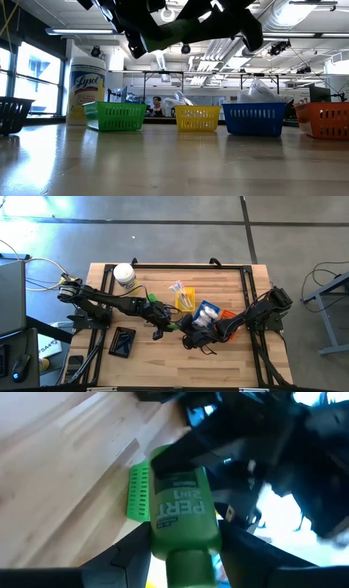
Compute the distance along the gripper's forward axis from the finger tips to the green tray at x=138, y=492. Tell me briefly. Around 0.174 m forward.
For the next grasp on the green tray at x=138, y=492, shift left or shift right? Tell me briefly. Should be left.
